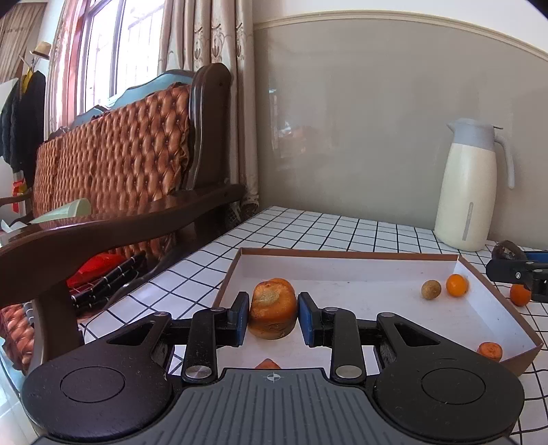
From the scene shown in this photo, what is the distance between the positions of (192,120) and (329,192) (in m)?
0.40

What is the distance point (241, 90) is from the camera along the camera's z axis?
61.1 centimetres

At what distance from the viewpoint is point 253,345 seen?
0.776ft

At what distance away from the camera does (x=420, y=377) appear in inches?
2.08

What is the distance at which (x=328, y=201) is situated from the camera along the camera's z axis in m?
0.67

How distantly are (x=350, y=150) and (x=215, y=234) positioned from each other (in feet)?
1.32

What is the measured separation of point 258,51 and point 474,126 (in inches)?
23.27

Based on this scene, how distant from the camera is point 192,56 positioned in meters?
0.60

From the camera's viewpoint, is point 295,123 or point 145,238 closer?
point 145,238

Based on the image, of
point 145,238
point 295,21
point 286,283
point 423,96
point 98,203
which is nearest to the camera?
point 286,283

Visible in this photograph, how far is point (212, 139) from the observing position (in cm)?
59.8

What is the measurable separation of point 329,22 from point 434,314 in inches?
27.76

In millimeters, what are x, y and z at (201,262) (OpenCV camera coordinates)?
(-115, 41, 397)

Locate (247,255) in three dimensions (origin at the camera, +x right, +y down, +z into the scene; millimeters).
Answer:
(-35, 24, 340)

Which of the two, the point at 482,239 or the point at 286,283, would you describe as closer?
the point at 286,283

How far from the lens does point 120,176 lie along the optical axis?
65.8cm

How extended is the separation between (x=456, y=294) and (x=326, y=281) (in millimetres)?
192

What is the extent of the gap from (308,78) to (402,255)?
51.8cm

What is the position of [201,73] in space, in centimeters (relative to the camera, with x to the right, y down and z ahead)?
(-17.9, -40.4, 52.4)

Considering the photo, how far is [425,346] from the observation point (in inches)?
2.59

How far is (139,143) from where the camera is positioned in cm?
61.8

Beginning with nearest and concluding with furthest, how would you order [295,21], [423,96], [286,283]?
[286,283] < [423,96] < [295,21]

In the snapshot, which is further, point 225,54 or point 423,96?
point 225,54
